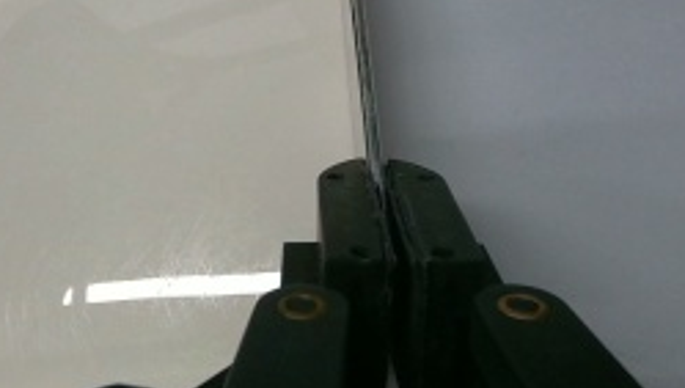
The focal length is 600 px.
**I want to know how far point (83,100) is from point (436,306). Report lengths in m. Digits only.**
0.126

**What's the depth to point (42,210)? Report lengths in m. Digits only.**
0.151

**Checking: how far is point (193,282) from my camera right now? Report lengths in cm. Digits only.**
11.8

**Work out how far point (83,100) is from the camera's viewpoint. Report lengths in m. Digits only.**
0.160

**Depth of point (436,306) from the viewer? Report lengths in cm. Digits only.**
7.3

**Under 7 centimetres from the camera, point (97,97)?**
No.

